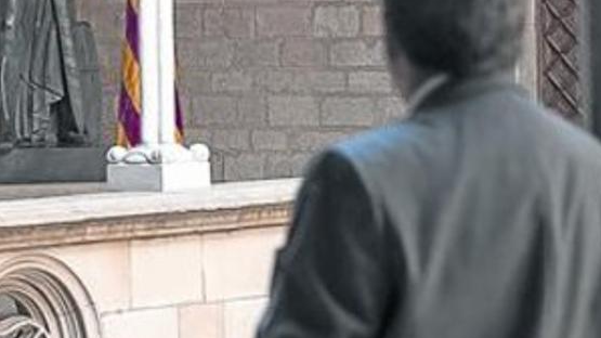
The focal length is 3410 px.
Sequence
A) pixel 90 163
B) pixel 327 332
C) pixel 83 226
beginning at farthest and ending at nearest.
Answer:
1. pixel 90 163
2. pixel 83 226
3. pixel 327 332

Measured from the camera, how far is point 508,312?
3159mm

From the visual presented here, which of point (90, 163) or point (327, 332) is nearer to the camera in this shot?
point (327, 332)

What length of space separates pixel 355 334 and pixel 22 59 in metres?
11.8

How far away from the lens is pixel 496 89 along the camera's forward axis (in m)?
3.19

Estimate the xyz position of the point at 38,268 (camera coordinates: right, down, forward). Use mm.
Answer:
(-843, 319, 10970)

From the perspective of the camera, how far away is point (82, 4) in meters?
17.2

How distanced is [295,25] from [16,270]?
19.4 ft

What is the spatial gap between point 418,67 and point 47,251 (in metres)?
7.84

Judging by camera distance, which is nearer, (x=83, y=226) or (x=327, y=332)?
(x=327, y=332)

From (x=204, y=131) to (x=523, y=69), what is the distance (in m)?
1.66

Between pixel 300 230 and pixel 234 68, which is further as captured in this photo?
pixel 234 68

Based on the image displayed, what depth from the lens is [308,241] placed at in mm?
3110

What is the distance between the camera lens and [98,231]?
11.1m

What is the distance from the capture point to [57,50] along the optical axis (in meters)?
14.9

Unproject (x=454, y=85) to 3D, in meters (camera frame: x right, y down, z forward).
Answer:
(0.14, -0.08, 3.19)

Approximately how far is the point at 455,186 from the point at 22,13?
465 inches

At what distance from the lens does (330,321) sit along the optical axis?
10.2 feet

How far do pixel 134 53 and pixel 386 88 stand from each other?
11.2 ft

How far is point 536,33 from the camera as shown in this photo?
16339 mm

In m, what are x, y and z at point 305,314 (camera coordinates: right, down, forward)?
(0.00, 0.13, 3.11)

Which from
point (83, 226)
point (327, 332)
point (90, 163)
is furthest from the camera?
point (90, 163)

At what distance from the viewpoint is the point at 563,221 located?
3.18 meters
